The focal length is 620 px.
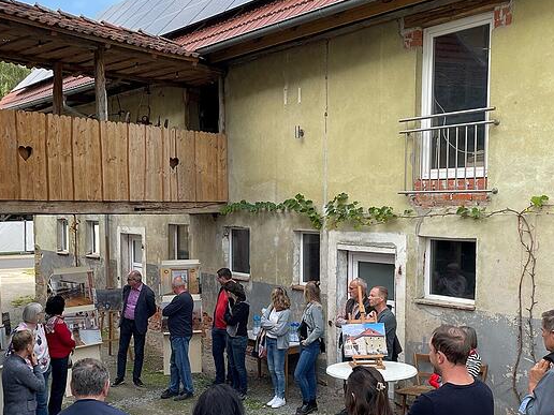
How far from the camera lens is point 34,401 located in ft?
17.0

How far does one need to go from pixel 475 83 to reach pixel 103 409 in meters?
6.33

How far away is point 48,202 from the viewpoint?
28.6 feet

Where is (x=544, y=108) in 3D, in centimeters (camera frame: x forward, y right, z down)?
(706, 294, -108)

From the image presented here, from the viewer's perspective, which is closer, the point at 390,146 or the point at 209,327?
the point at 390,146

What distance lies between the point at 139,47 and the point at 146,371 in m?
5.53

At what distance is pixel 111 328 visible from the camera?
1190cm

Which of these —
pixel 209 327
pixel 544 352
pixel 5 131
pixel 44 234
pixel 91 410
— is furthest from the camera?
pixel 44 234

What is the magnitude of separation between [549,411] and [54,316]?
5.79m

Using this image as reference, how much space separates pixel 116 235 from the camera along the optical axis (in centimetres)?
1474

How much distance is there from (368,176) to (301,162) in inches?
57.4

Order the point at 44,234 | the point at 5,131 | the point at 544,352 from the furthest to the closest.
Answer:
1. the point at 44,234
2. the point at 5,131
3. the point at 544,352

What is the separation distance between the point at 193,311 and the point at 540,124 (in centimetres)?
561

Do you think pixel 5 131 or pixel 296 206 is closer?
pixel 5 131

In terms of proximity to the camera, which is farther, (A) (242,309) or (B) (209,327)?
(B) (209,327)

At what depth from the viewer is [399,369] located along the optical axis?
6.47 meters

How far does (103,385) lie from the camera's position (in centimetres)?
341

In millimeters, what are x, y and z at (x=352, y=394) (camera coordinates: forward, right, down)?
(2983, 371, 918)

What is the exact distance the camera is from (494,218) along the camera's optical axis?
742 cm

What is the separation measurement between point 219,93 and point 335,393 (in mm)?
5671

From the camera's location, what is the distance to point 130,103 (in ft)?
46.2

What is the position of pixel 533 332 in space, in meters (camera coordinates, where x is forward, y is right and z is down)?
(7.01, 2.88, 1.42)

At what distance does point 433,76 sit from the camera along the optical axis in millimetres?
8356
